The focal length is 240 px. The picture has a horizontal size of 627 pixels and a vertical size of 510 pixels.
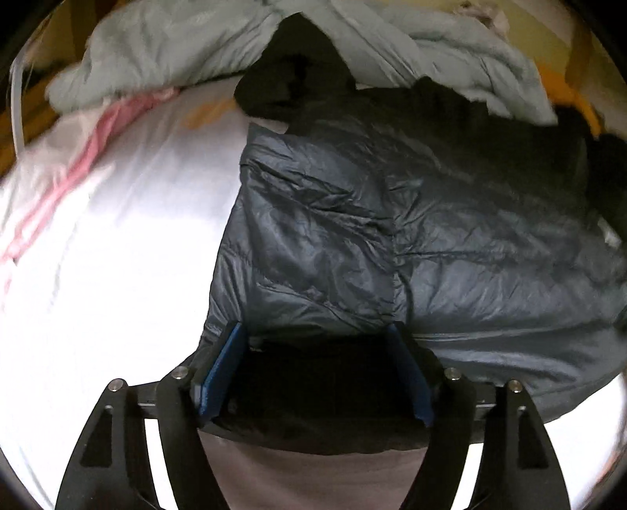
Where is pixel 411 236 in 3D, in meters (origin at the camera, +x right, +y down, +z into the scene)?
(0.061, -0.015, 0.138)

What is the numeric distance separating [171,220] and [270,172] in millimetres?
90

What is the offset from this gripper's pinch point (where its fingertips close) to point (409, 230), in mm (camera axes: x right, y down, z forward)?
(61, -55, 9)

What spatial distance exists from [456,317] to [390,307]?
0.04 metres

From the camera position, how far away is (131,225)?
0.16 metres

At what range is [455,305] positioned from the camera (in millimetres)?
119

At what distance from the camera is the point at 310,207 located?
14.0cm

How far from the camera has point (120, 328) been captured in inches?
4.51

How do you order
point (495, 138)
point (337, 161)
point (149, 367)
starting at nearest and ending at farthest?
point (149, 367), point (337, 161), point (495, 138)

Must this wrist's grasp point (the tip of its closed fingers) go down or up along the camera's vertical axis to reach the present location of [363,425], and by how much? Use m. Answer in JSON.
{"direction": "down", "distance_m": 0.033}

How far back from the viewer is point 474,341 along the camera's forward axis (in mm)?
113

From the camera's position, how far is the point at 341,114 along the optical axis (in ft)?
0.64

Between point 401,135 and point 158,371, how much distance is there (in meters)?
0.27

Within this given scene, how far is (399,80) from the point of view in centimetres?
37.5

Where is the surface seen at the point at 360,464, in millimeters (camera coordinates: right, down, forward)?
(23, 96, 83)

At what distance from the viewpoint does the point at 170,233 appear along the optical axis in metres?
0.16

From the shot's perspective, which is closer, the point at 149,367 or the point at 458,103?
the point at 149,367

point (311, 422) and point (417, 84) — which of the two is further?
point (417, 84)

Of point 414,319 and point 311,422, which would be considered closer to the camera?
point 311,422

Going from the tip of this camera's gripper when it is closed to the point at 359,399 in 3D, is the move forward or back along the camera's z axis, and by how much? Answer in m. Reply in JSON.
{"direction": "back", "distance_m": 0.041}

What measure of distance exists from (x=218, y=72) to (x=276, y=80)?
314mm

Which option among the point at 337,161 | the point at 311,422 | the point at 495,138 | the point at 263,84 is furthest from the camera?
the point at 495,138

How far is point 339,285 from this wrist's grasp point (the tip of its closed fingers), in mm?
29

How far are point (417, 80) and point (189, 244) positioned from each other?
52.3cm

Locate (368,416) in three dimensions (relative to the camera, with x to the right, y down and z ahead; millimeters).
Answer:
(24, 64, 83)

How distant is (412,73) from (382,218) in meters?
0.46

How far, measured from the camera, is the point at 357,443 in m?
0.08
